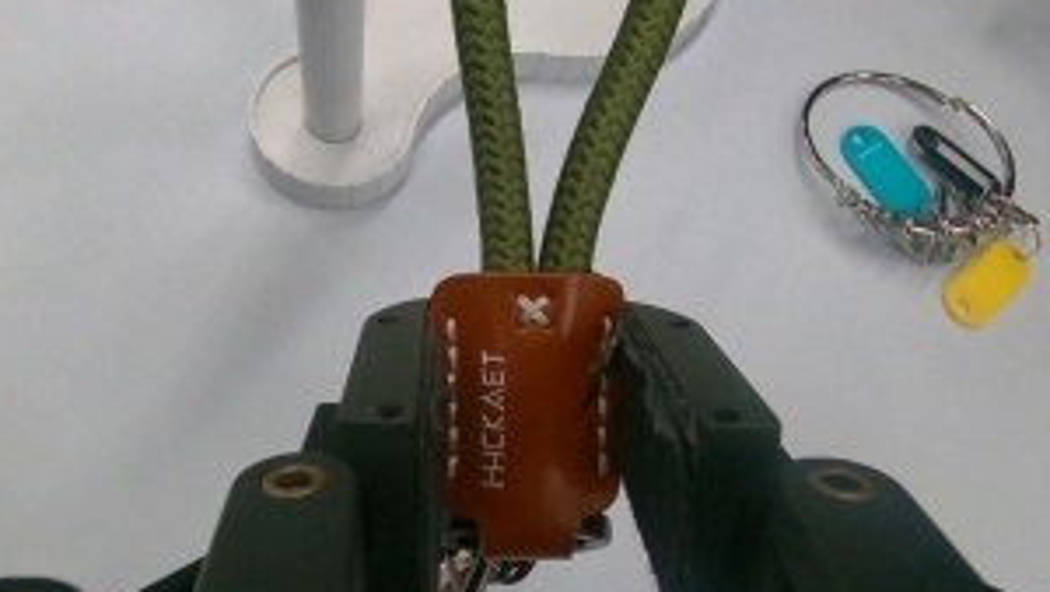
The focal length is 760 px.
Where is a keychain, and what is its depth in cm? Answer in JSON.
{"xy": [967, 222], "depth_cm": 29.5}
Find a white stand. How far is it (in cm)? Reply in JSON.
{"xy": [334, 141], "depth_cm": 26.6}
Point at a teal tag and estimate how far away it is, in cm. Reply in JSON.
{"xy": [883, 169], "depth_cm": 31.6}
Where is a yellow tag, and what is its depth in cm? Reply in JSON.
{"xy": [988, 281], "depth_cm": 30.7}
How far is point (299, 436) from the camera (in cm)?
25.0
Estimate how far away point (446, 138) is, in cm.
28.9
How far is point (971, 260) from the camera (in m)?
0.31
